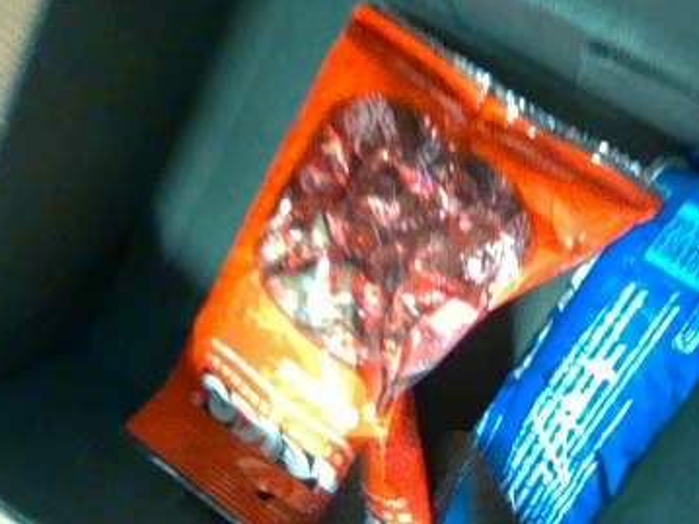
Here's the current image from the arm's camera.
(1) Distance of the surface at <368, 223> from the lens? Tell me briefly.
Solution: About 0.18 m.
(2) Quick check: how far is the surface at <400, 117> from the surface at <298, 478>? Tell me briefly.
Solution: It comes to 0.12 m.
(3) What's the length of the vector from the surface at <664, 254> to the surface at <32, 178>? Tell me briefly.
Solution: Just about 0.18 m.
(4) Which one is less deep in the scene, the surface at <32, 178> or the surface at <664, 254>? Tell me briefly.
Solution: The surface at <664, 254> is the nearer one.
(5) The surface at <368, 223> and the surface at <466, 26>: distance? Tell me briefly.
Solution: I get 0.07 m.
(6) Find the distance between the surface at <277, 388> and the camera. Tell me briefly.
Solution: It's 0.20 m away.
(7) Let me know the depth of the surface at <466, 26>. Tell me briefly.
Solution: That's 0.19 m.
(8) Estimate depth: the surface at <400, 117>. Tell me briefly.
Solution: Maybe 0.18 m.
